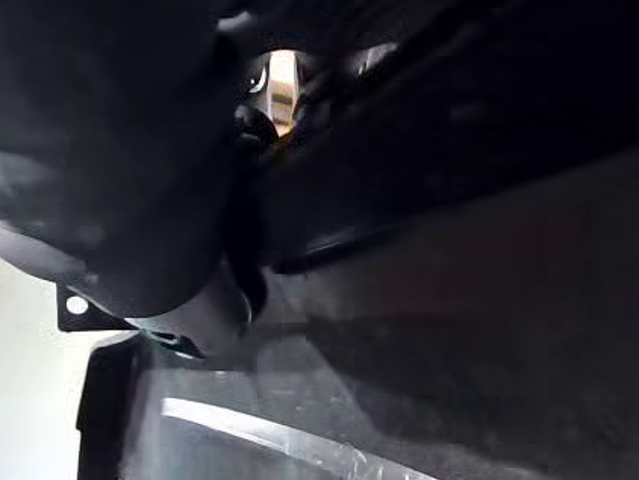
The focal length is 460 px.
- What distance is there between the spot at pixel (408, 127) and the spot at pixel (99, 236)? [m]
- Around 0.046 m.
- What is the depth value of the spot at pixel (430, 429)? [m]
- Around 0.090 m.
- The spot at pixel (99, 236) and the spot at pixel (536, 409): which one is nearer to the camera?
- The spot at pixel (99, 236).
